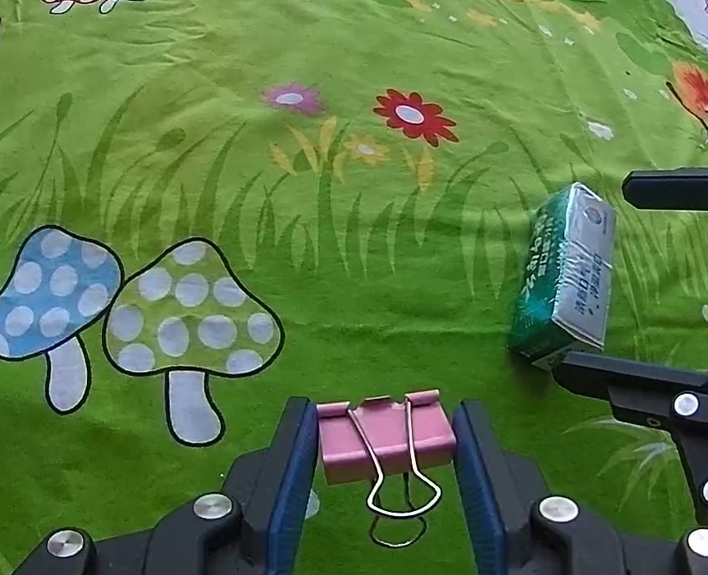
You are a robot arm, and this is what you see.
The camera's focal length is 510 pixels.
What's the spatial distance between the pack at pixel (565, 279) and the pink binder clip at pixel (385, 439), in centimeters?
9.4 cm
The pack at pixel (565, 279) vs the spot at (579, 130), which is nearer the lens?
The pack at pixel (565, 279)
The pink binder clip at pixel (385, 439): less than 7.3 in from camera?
Yes
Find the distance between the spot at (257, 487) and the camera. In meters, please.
0.087 m
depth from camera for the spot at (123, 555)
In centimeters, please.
7.1 cm
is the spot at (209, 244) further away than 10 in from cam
No
